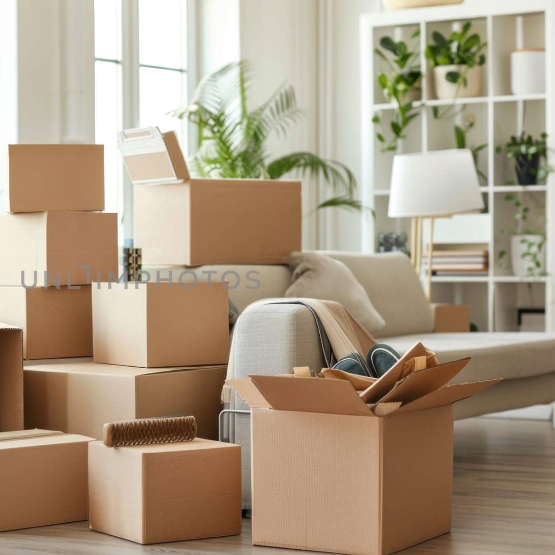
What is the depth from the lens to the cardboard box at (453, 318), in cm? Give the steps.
Edge pixels: (433, 318), (470, 318)
Actual span parallel to the image plane ≈ 15.9 cm
Apparent span = 470 - 433 = 37 px
Focal length ≈ 1030 px
Distance from the camera = focal length · actual span / apparent span = 1030 · 15.9 / 37 = 442.6 cm
